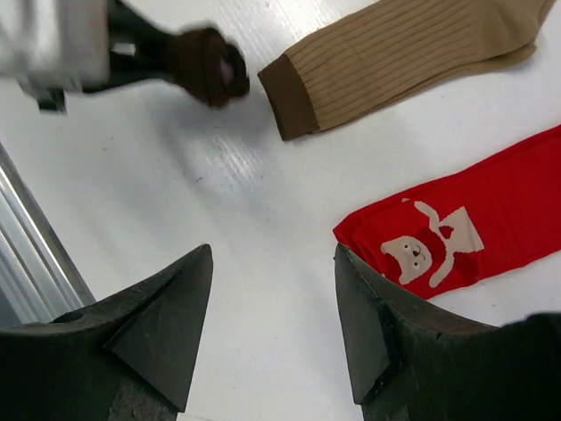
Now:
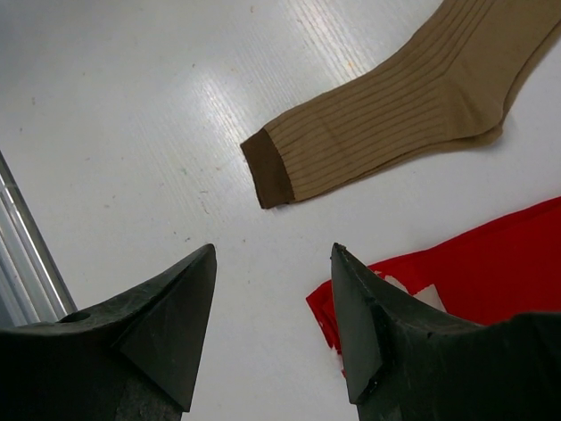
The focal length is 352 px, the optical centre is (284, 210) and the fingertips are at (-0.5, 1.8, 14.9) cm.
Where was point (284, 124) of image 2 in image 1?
[307, 48]
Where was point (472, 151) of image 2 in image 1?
[502, 71]
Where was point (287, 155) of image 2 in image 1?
[311, 82]
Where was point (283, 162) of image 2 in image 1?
[306, 90]
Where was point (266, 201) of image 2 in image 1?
[287, 132]
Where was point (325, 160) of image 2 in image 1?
[351, 85]
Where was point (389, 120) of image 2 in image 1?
[419, 42]
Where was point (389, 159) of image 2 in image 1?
[418, 82]
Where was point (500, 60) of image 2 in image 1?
out of view
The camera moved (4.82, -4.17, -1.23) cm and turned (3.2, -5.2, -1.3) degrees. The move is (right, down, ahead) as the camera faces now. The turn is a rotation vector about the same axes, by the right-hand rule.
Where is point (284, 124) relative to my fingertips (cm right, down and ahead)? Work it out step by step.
In image 1: (307, 48)
Lens distortion: small
Corrected for the turn = (307, 48) rotated by (-3.2, 5.2, 1.3) degrees = (342, 71)
Disparity in x = 342 − 284 = 58 px
Pixels from centre = 342 − 284 = 58 px
Depth = (focal length × move right − pixels from centre × move ahead) / disparity = (352 × 4.82 − 58 × (-1.23)) / 58 = (1696.64 − (-71.34)) / 58 = 1767.98 / 58 = 30.5 cm
Right of the camera = (x − centre x) × depth / focal length = (284 − 284) × 30.5 / 352 = 0.0 cm
Down from the camera = (y − centre y) × depth / focal length = (124 − 210) × 30.5 / 352 = -7.5 cm
Offset = (right, down, depth) − fingertips = (0.0, -7.5, 30.5) − (-0.5, 1.8, 14.9) = (0.5, -9.3, 15.6) cm
Would closing now pinch that exact spot? no
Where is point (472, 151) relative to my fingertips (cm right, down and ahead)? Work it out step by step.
In image 1: (502, 71)
Lens distortion: small
Corrected for the turn = (502, 71) rotated by (-3.2, 5.2, 1.3) degrees = (547, 91)
Disparity in x = 547 − 472 = 75 px
Pixels from centre = 547 − 284 = 263 px
Depth = (focal length × move right − pixels from centre × move ahead) / disparity = (352 × 4.82 − 263 × (-1.23)) / 75 = (1696.64 − (-323.49)) / 75 = 2020.13 / 75 = 26.9 cm
Right of the camera ≈ 14.5 cm
Down from the camera ≈ -4.6 cm
Offset = (right, down, depth) − fingertips = (14.5, -4.6, 26.9) − (-0.5, 1.8, 14.9) = (15.0, -6.4, 12.0) cm
Would closing now pinch that exact spot? no
